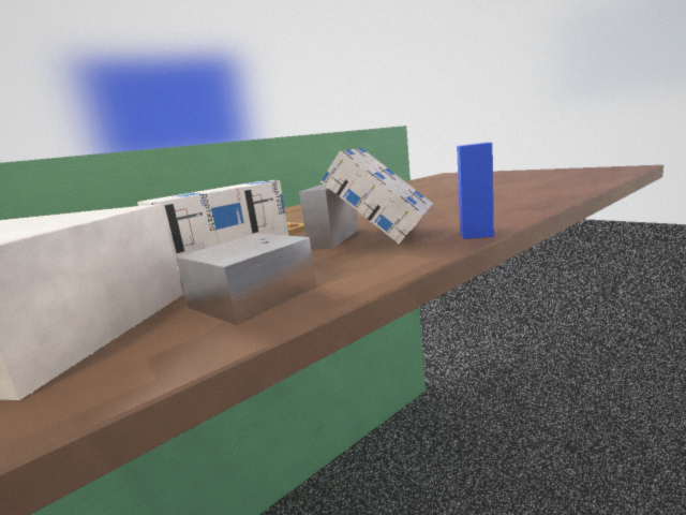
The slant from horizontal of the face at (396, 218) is 90°.
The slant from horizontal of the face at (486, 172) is 90°.
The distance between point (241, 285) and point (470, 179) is 0.29 metres.
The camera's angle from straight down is 74°.
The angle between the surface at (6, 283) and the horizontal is 90°.
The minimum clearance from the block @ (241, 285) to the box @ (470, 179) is 0.20 metres.
